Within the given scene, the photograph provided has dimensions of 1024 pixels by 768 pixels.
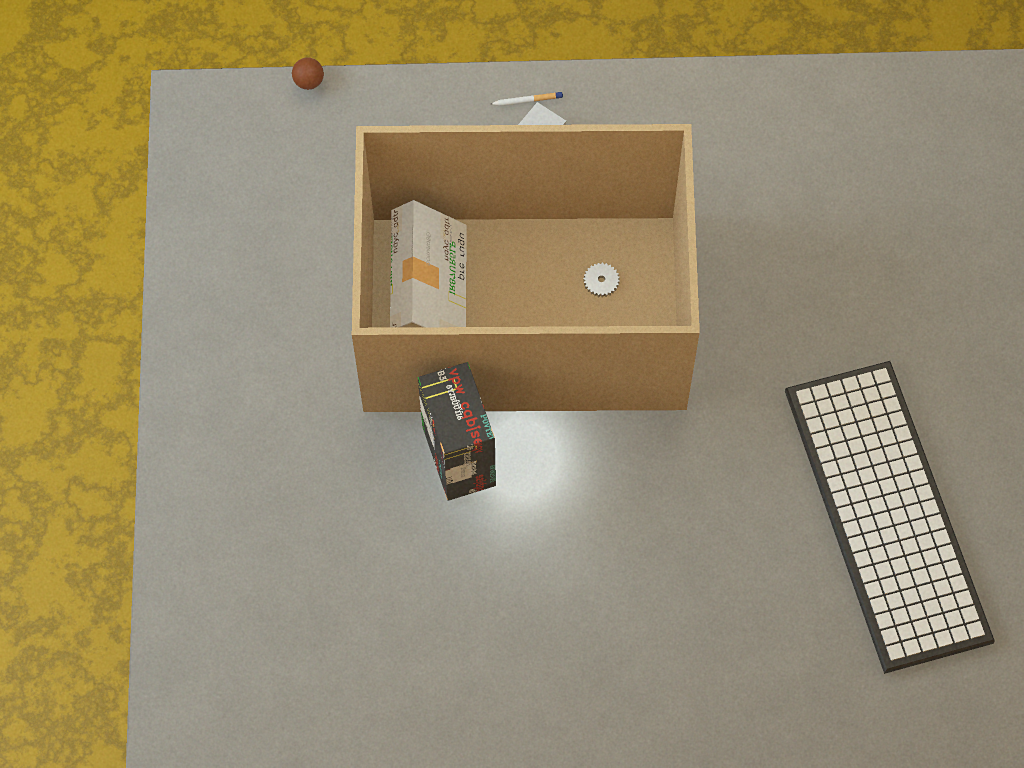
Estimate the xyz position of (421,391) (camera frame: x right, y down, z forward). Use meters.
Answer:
(-0.101, 0.008, 2.716)

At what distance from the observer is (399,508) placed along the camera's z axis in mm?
2807

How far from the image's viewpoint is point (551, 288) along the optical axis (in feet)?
9.560

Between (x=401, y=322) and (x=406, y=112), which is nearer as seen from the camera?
(x=401, y=322)

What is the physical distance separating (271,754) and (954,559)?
802mm

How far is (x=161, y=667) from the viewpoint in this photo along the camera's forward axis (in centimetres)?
273.2

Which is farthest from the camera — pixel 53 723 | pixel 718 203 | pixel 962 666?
pixel 53 723

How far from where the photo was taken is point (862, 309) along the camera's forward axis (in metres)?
2.905

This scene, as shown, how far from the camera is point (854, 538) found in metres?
2.773

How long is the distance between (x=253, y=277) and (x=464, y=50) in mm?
1055

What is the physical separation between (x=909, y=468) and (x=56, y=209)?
154.8cm

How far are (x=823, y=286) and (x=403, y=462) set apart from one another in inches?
21.63

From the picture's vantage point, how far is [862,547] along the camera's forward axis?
2.769m

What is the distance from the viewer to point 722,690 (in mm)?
2720

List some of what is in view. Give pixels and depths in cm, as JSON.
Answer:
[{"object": "gear", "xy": [601, 286], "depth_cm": 290.7}, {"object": "ball", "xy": [307, 73], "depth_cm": 299.2}]

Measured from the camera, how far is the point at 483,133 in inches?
108.45

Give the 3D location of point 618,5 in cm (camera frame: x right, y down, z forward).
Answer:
(17.1, -60.8, 390.2)

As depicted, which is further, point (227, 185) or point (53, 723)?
point (53, 723)
